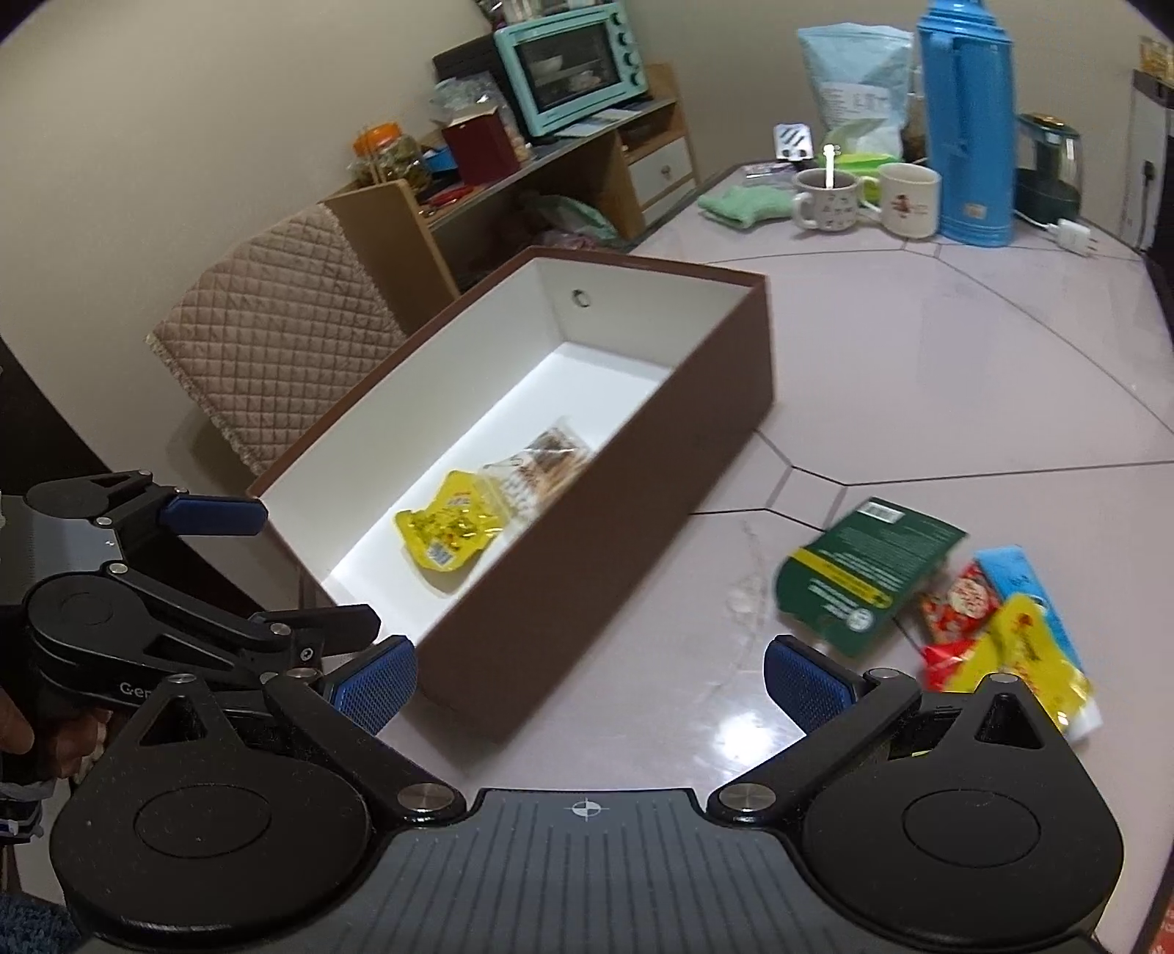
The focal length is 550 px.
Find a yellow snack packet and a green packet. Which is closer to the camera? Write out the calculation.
Yellow snack packet: at (442, 534), depth ≈ 40.5 cm
Green packet: at (841, 584), depth ≈ 28.9 cm
Depths: 28.9 < 40.5
Closer: green packet
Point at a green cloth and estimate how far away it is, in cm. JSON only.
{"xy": [739, 207], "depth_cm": 63.0}
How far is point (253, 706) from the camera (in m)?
0.076
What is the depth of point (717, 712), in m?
0.290
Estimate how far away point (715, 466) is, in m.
0.379
